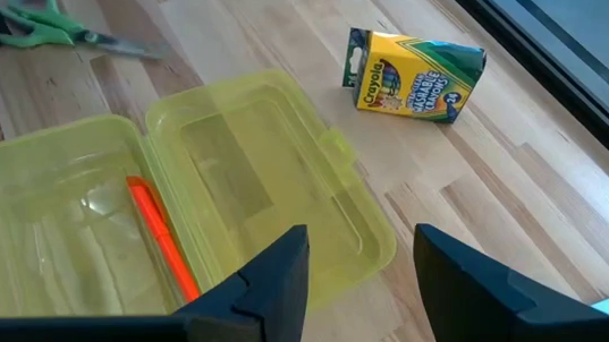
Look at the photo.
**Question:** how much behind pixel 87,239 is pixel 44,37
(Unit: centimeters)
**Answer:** 9.2

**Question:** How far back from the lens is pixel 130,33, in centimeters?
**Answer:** 40.6

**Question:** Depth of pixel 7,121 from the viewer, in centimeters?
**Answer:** 35.2

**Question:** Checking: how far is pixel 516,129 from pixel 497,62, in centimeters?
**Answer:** 8.9

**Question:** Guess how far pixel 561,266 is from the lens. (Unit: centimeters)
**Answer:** 29.9

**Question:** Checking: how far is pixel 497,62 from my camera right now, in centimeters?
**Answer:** 40.0

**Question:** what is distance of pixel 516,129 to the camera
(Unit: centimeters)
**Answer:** 36.1

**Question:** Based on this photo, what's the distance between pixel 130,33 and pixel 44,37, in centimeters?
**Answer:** 8.2

